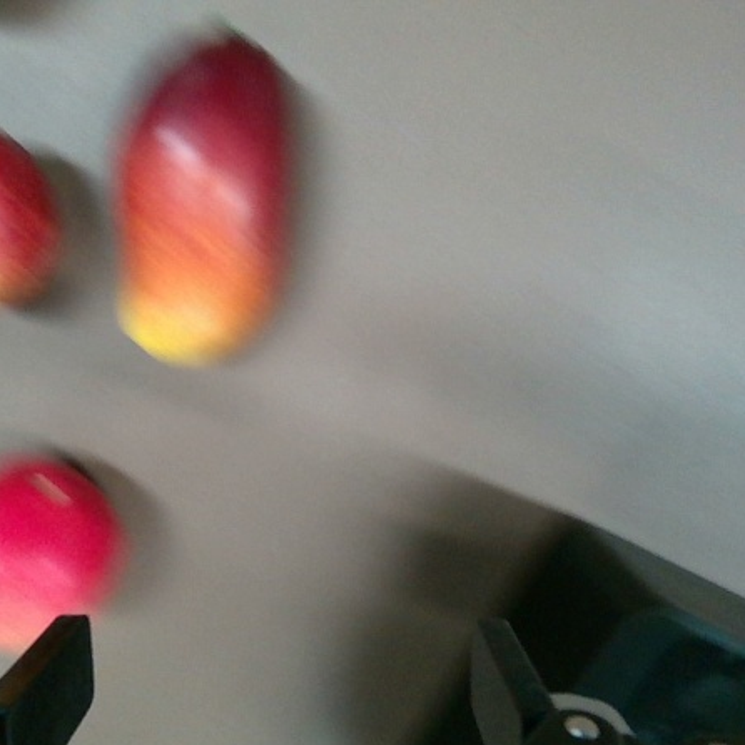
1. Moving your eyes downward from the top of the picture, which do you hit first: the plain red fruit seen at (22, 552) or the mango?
the mango
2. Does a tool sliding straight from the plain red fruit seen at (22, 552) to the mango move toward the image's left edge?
no
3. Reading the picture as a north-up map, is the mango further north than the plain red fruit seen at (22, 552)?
yes
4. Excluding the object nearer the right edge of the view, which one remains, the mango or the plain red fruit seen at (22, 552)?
the plain red fruit
